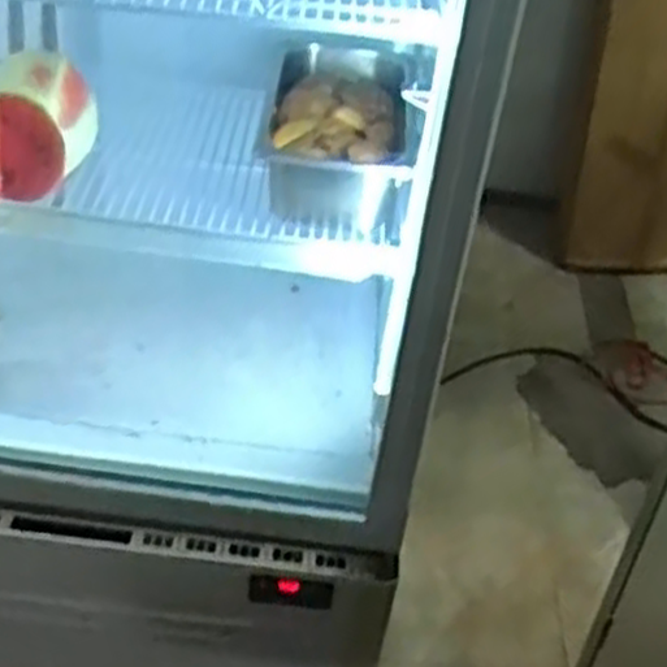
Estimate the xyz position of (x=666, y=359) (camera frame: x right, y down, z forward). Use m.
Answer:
(0.693, 0.054, 2.183)

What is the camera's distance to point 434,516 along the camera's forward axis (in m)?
1.86

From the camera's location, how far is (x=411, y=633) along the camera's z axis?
62.87 inches

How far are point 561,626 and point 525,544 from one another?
19.4 cm

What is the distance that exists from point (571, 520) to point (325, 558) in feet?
2.46

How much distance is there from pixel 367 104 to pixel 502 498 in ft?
3.05

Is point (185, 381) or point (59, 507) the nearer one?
point (59, 507)

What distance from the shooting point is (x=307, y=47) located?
1.25m

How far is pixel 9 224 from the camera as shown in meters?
1.10

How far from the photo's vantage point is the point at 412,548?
5.895ft

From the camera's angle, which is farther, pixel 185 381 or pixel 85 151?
pixel 185 381

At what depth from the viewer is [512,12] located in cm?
77.9

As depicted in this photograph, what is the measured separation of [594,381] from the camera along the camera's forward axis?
2.15 metres

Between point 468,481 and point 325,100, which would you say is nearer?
point 325,100

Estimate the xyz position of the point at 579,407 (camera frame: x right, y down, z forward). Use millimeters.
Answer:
(501, 151, 2140)

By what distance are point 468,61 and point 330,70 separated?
19.77 inches

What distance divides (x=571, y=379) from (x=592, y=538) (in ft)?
1.38

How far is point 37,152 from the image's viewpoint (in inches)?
41.62

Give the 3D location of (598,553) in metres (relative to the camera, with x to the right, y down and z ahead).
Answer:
(0.450, 0.372, 1.790)

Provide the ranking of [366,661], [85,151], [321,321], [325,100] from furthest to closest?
[321,321] → [366,661] → [325,100] → [85,151]

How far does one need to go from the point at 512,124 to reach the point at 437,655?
49.26 inches

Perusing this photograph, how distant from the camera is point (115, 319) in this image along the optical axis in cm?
136.7

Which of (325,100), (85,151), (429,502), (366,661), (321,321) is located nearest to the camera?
(85,151)
